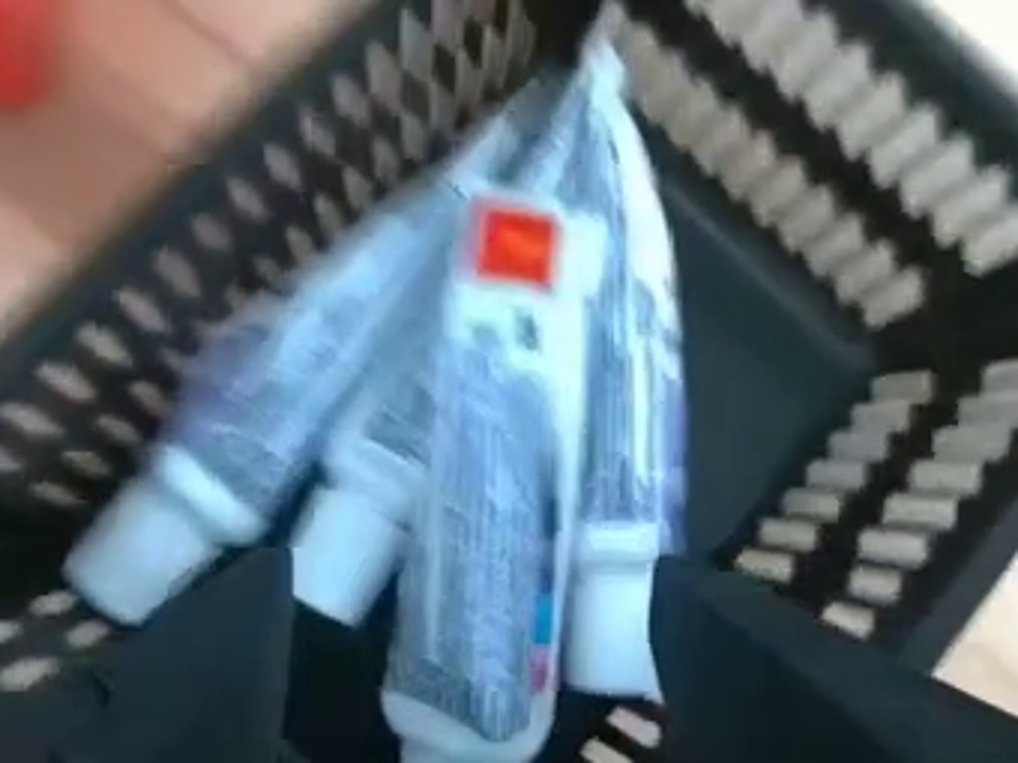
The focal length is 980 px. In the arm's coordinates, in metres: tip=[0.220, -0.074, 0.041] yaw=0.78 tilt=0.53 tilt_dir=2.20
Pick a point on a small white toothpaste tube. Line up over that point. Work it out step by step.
Small white toothpaste tube: pixel (471, 689)
Where the gripper would land: (457, 586)
Gap right in the picture ≈ 0.002 m
Gap up in the picture ≈ -0.015 m
Picture right, in the arm's axes = (cos(yaw), sin(yaw)) = (cos(0.78), sin(0.78)) = (0.711, 0.703)
Picture up, in the arm's axes = (-sin(yaw), cos(yaw)) = (-0.703, 0.711)
Move = gap right × picture right + gap up × picture up = 0.002 × (0.711, 0.703) + (-0.015) × (-0.703, 0.711) = (0.012, -0.009) m
New position = tip + move = (0.220, -0.074) + (0.012, -0.009) = (0.232, -0.083) m
Length of the move = √(0.012² + (-0.009)²) = 0.015 m
Lined up already (within 0.02 m)? 0.015 < 0.02, so yes
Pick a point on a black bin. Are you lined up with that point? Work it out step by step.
Black bin: pixel (935, 291)
Where the gripper would land: (457, 586)
Gap right in the picture ≈ 0.085 m
Gap up in the picture ≈ 0.051 m
Picture right, in the arm's axes = (cos(yaw), sin(yaw)) = (cos(0.78), sin(0.78)) = (0.711, 0.703)
Picture up, in the arm's axes = (-sin(yaw), cos(yaw)) = (-0.703, 0.711)
Move = gap right × picture right + gap up × picture up = 0.085 × (0.711, 0.703) + 0.051 × (-0.703, 0.711) = (0.025, 0.096) m
New position = tip + move = (0.220, -0.074) + (0.025, 0.096) = (0.245, 0.022) m
Length of the move = √(0.025² + 0.096²) = 0.099 m
Lined up (within 0.02 m)? 0.099 ≥ 0.02, so no
